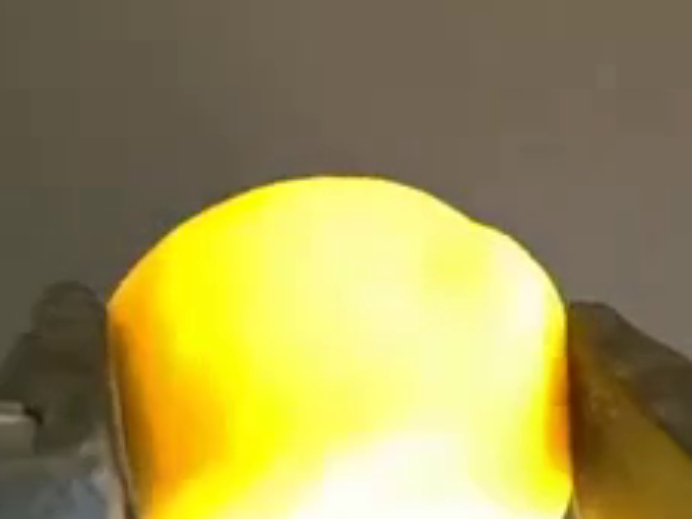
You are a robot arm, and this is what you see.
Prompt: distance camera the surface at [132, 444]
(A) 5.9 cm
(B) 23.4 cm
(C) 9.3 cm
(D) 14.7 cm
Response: (C) 9.3 cm

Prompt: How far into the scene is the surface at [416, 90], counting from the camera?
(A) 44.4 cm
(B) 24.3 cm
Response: (B) 24.3 cm

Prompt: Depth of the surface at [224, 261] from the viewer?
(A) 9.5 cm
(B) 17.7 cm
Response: (A) 9.5 cm

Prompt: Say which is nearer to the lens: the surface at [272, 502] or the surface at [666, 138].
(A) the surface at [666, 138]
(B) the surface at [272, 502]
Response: (B) the surface at [272, 502]

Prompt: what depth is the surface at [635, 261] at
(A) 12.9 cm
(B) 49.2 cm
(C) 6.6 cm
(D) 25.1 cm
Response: (D) 25.1 cm

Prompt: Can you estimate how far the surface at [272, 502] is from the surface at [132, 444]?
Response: 1.5 cm.

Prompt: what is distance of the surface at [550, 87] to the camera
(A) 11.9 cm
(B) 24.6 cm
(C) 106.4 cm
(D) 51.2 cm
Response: (B) 24.6 cm

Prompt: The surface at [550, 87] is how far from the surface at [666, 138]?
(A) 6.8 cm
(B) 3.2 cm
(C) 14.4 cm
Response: (B) 3.2 cm

